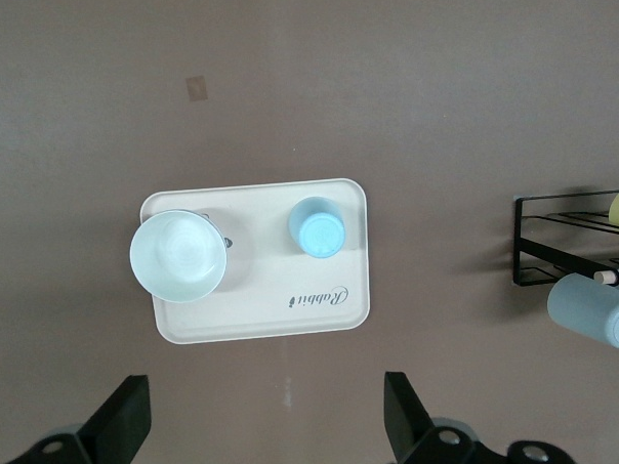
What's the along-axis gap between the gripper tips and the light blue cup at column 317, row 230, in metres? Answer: 0.28
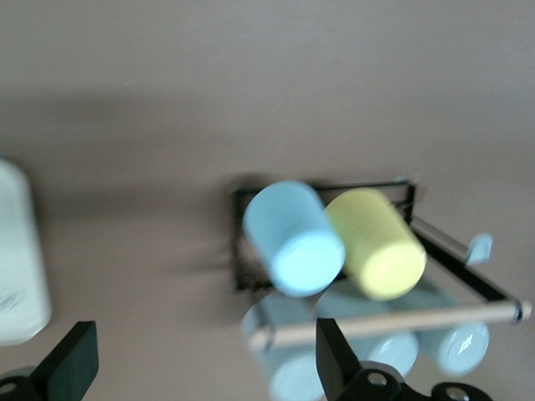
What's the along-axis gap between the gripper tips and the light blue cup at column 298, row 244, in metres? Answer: 0.12
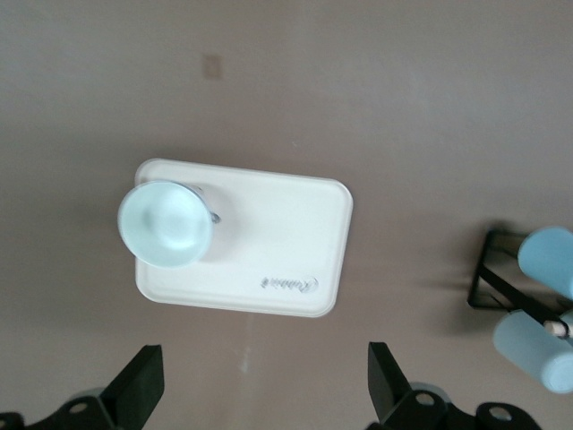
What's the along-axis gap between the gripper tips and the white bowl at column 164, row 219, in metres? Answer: 0.33
